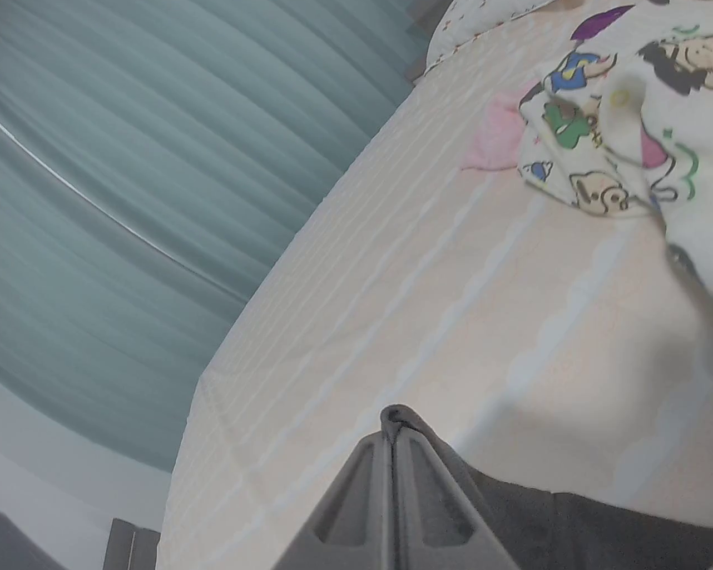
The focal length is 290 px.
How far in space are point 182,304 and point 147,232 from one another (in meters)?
0.394

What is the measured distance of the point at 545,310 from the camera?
0.148 meters

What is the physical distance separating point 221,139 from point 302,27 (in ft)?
2.002

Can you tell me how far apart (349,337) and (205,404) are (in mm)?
724

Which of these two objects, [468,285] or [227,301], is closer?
[468,285]

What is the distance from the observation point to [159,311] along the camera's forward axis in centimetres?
133.9

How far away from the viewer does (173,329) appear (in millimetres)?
1392

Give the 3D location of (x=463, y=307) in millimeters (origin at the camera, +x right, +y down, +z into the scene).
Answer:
(80, 17, 205)

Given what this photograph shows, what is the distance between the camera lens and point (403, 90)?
1.219m

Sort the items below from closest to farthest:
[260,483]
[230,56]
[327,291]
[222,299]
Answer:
[260,483] → [327,291] → [230,56] → [222,299]

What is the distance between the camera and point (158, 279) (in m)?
1.278

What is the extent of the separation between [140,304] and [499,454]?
5.484 ft

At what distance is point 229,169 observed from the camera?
1177 millimetres

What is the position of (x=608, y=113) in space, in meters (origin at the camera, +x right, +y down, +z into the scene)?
(0.129, -0.091, 0.103)

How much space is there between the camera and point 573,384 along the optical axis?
0.115 m

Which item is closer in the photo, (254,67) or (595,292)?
(595,292)

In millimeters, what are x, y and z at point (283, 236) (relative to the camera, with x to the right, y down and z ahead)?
(-345, -226, 1350)

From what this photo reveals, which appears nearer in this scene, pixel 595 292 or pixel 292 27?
pixel 595 292

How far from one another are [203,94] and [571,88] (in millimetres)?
1379

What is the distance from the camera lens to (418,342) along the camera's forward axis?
0.225 meters

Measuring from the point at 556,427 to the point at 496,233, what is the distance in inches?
6.17

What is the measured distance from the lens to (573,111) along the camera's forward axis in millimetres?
135

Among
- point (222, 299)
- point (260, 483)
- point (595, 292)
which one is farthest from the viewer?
point (222, 299)
